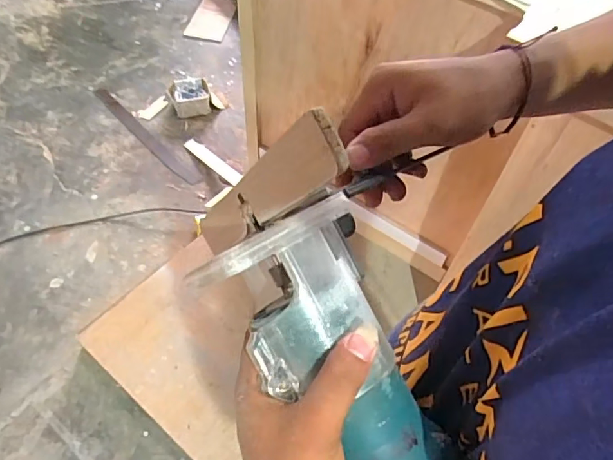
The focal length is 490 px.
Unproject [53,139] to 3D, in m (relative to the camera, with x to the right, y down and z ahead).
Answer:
(-1.000, -0.357, 1.948)

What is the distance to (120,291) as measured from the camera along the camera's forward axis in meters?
1.602

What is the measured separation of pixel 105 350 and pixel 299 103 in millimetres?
875

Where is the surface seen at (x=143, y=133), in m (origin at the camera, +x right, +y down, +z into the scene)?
(-0.654, -0.386, 1.976)

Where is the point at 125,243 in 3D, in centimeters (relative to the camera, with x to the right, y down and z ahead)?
(-61.7, 4.7, 168.5)

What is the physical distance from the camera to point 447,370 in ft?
1.011

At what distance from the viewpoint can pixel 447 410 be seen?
29.9cm

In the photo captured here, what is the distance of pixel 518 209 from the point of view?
39.40 inches

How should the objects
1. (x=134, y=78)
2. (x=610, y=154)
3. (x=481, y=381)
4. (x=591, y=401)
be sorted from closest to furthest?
1. (x=591, y=401)
2. (x=610, y=154)
3. (x=481, y=381)
4. (x=134, y=78)

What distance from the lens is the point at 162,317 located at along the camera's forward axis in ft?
4.786

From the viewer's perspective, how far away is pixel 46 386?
1.393 meters

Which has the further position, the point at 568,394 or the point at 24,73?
the point at 24,73

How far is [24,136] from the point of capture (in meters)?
1.947

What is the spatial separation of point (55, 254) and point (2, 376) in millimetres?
422

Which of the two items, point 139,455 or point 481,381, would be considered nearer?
point 481,381

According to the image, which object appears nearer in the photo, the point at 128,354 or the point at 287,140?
the point at 287,140

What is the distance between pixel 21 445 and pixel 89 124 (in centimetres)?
123.2

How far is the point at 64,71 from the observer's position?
219.4 centimetres

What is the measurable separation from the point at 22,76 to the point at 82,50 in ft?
0.946

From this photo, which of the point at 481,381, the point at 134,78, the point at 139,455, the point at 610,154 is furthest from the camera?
the point at 134,78

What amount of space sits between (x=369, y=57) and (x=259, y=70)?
1.203 ft

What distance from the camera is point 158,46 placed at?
92.00 inches

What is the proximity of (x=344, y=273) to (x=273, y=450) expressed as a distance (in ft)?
0.326
